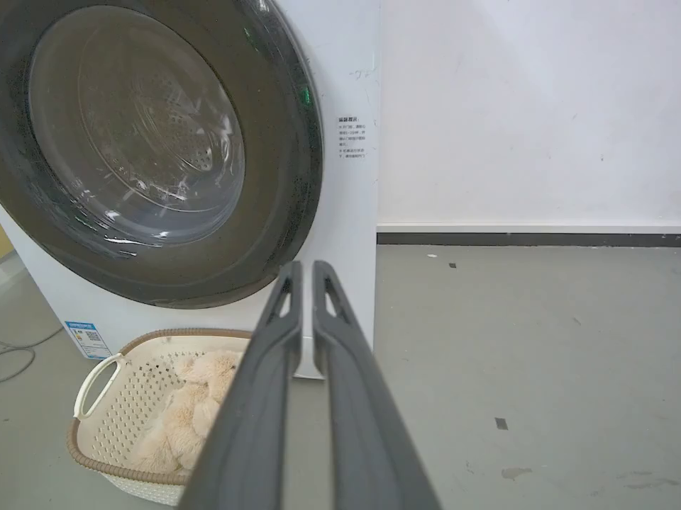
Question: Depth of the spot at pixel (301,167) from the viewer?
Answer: 38.7 cm

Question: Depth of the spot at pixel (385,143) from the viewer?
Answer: 91.1 cm

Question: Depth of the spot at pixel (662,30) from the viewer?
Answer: 74.4 cm

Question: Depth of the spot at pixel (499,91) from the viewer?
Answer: 83.1 cm

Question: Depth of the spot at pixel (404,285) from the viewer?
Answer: 93.1 cm

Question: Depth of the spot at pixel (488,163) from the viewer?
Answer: 92.6 cm

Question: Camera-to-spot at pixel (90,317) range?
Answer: 61.5 cm

